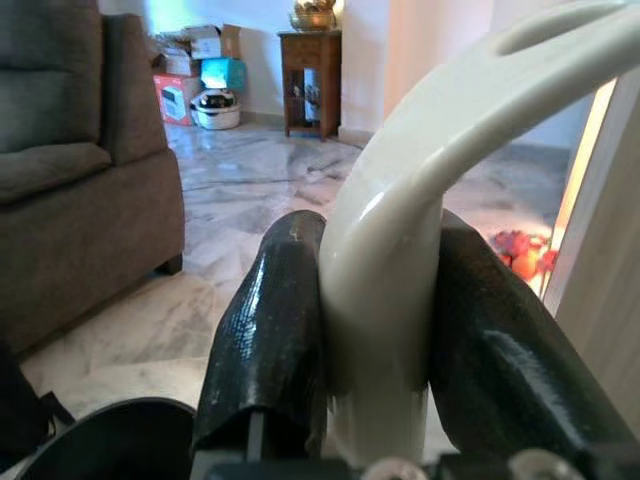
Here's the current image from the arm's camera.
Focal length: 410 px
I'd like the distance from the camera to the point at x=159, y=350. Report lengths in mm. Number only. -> 1127
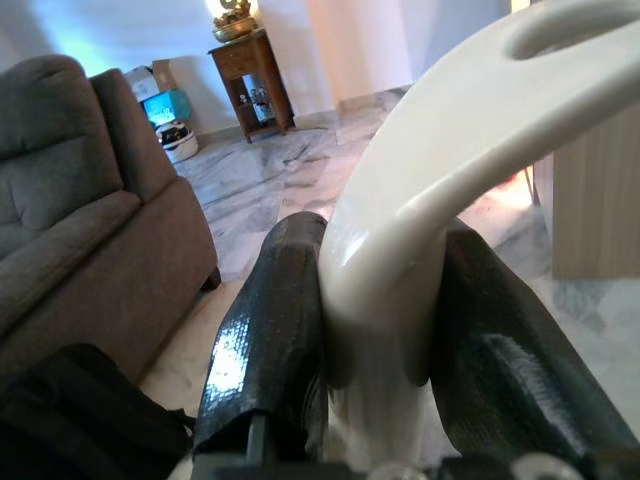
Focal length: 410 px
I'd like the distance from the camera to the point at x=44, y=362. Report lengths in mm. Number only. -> 889
